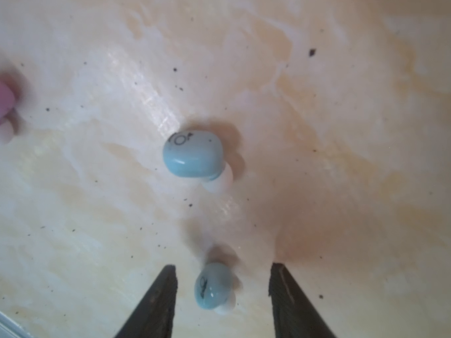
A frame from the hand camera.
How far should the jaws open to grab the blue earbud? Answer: Looks like 0.018 meters.
